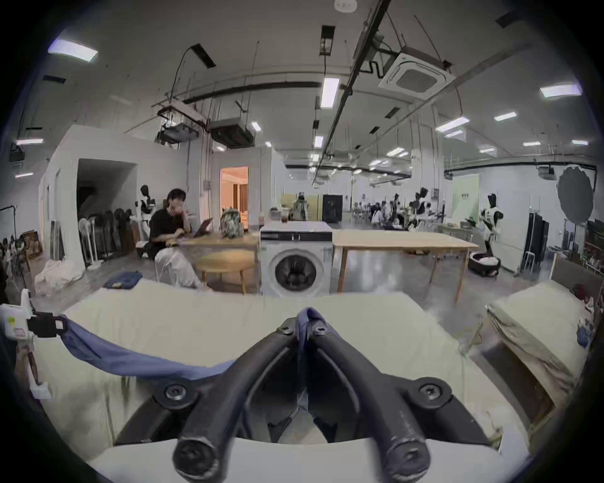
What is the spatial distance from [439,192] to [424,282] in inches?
184.19

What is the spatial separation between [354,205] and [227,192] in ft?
17.844

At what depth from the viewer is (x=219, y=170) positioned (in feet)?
19.307

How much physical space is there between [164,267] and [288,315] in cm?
154.1

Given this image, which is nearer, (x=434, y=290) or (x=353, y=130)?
(x=434, y=290)

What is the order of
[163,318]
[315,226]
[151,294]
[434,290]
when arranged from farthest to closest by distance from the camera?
[434,290], [315,226], [151,294], [163,318]

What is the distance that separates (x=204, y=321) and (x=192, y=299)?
230mm

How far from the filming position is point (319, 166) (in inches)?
296.95

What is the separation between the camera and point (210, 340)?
21.98 inches

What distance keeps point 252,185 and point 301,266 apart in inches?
211.87

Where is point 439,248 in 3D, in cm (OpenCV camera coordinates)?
(130.7, 6.2, 137.3)

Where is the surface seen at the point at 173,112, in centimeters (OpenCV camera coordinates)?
(-381.4, -382.6, 345.1)

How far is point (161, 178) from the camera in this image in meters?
4.188

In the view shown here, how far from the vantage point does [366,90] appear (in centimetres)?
453.0

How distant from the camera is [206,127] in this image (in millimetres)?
4457

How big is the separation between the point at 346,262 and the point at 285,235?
0.573 m

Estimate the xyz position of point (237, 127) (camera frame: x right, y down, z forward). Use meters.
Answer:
(-1.885, -3.350, 4.325)

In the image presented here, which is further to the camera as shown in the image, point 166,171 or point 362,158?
point 362,158

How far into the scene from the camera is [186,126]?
13.184ft

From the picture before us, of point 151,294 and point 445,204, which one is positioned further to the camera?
point 445,204

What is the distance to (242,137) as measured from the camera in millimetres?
4886

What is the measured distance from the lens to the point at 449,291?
6.274 feet

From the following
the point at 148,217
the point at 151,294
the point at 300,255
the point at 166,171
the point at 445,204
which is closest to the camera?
the point at 151,294
